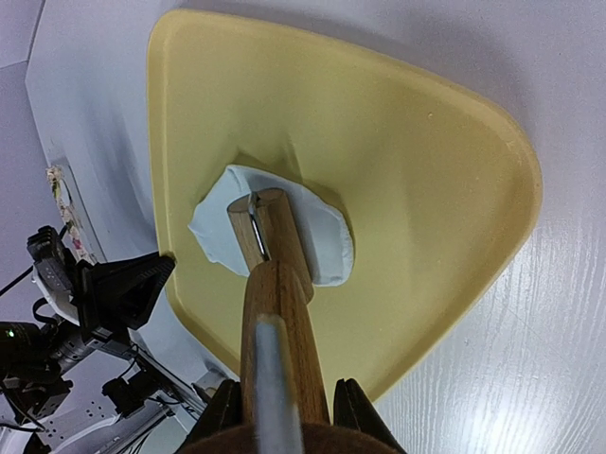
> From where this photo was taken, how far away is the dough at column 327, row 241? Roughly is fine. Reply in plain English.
Relative to the camera, the dough at column 327, row 241 sits at a depth of 154 mm.
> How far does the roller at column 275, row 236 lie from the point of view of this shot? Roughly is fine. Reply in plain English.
Seen from the camera, the roller at column 275, row 236 lies at a depth of 138 mm.
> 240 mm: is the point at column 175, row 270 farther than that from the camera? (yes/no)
yes
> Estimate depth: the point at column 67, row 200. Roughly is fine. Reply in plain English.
The depth of the point at column 67, row 200 is 519 mm.
